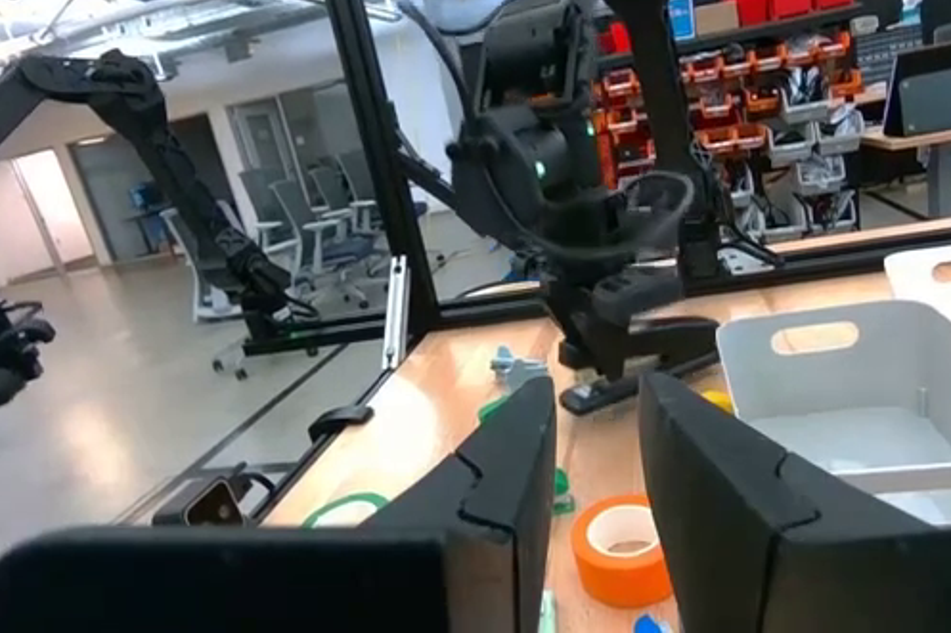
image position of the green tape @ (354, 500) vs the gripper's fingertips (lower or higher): lower
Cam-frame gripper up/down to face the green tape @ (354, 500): down
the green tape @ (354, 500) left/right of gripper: left
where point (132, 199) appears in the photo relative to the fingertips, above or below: above
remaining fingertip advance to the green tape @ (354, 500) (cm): 25.1
